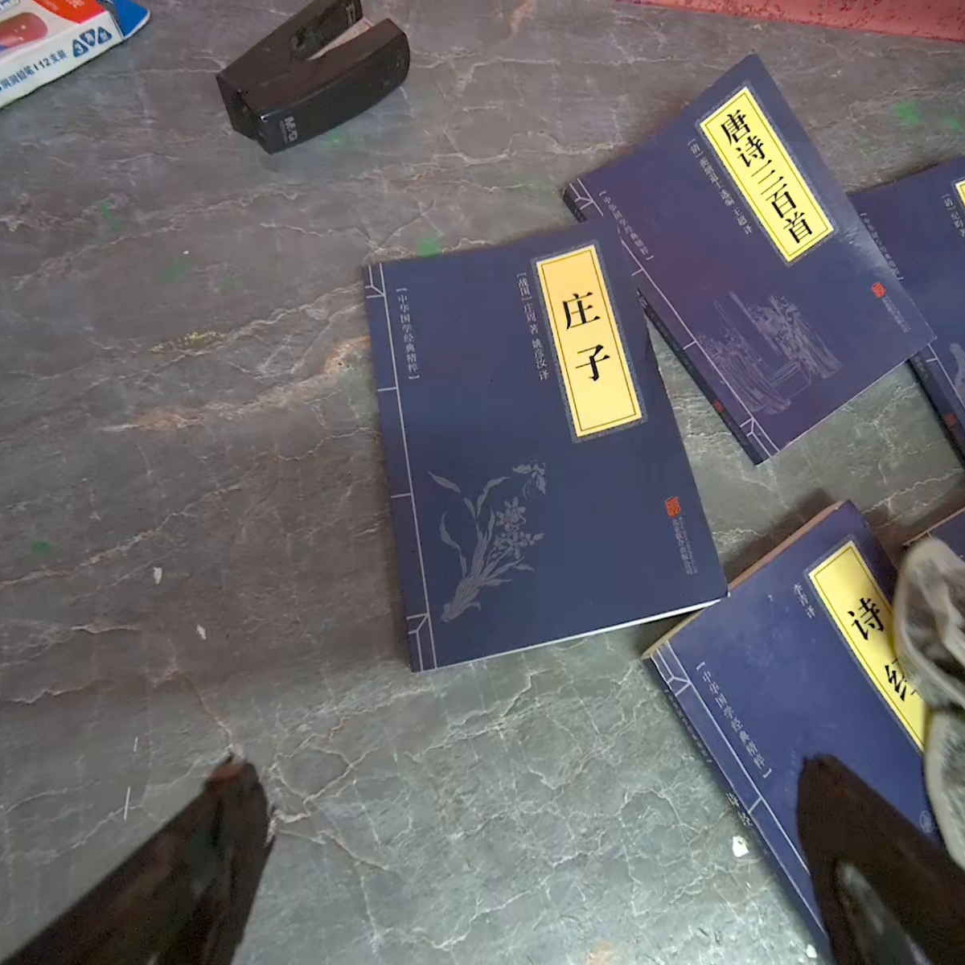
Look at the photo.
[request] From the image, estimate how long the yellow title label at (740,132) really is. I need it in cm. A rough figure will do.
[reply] 9
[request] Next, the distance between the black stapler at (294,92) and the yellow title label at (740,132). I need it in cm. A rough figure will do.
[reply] 25
